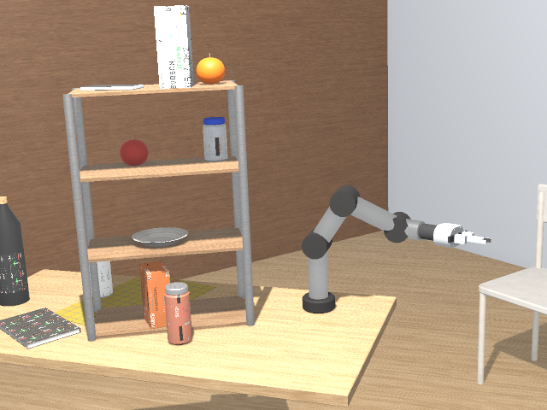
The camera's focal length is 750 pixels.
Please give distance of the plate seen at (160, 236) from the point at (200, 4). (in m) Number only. 2.95
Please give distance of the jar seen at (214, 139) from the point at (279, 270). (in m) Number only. 3.14
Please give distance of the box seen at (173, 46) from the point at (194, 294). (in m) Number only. 0.76
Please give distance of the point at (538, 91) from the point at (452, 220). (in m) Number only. 1.15
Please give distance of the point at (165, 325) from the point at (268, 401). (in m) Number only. 1.45
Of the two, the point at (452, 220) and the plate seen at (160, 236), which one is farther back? point at (452, 220)
